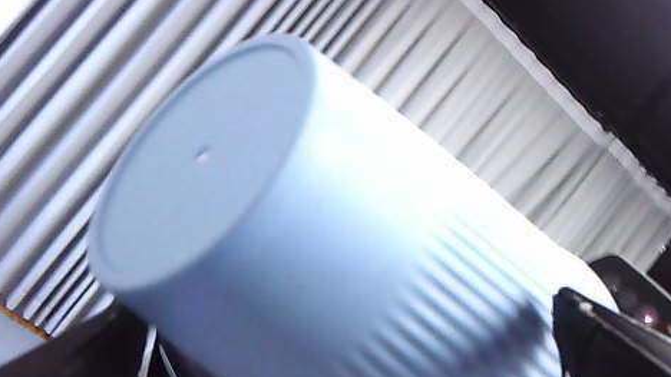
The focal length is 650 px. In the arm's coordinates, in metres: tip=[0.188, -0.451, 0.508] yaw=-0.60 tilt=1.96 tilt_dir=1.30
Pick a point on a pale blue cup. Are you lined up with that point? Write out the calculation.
Pale blue cup: at (313, 265)
Spot straight below the gripper: (351, 311)
Offset right in the picture ≈ -0.011 m
Offset up in the picture ≈ -0.016 m, ignoring height (the point only appears above the landing spot because of the viewpoint)
Picture right, in the arm's axes = (cos(yaw), sin(yaw)) = (cos(-0.60), sin(-0.60)) = (0.825, -0.565)
Picture up, in the arm's axes = (-sin(yaw), cos(yaw)) = (0.565, 0.825)
Move = offset right × picture right + offset up × picture up = -0.011 × (0.825, -0.565) + (-0.016) × (0.565, 0.825) = (-0.018, -0.007) m
New position = tip + move = (0.188, -0.451) + (-0.018, -0.007) = (0.170, -0.458) m
Distance to move = √((-0.018)² + (-0.007)²) = 0.019 m
Lined up (within 0.02 m)? 0.019 < 0.02, so yes
